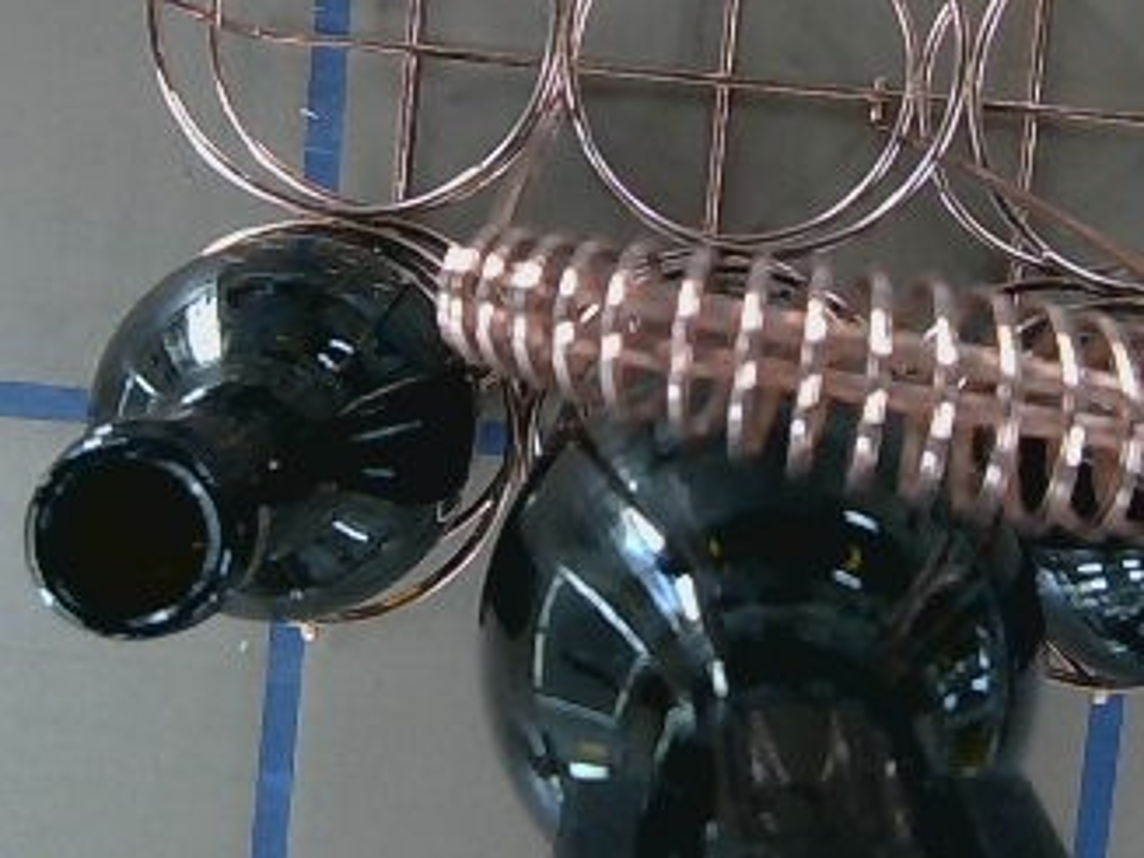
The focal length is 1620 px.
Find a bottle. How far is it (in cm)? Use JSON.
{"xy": [274, 453], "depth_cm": 23.1}
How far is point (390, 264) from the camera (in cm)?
31.7
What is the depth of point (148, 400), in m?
0.29
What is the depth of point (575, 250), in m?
0.14
